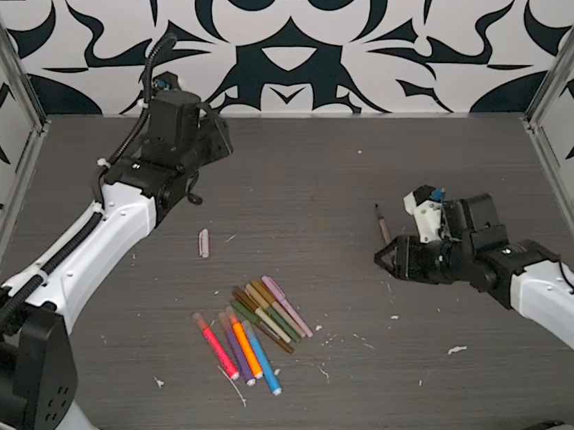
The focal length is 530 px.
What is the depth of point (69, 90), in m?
1.21
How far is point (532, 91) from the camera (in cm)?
122.7
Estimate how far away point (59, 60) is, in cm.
115.6
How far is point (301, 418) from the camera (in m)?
0.82
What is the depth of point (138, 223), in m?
0.58
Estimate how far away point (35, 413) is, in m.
0.45
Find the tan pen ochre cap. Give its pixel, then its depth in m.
(254, 282), 0.955 m
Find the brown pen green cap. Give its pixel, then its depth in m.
(248, 316), 0.915 m
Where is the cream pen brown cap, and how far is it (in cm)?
(238, 292), 94.3 cm
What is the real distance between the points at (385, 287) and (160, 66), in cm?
66.9
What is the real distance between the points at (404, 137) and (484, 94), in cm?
21.6
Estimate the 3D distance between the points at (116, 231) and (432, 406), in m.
0.59
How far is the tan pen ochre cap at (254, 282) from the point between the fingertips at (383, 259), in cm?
23.9
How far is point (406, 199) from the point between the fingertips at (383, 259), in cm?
11.1
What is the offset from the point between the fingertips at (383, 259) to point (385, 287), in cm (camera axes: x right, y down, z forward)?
2.2, 6.7, 8.8
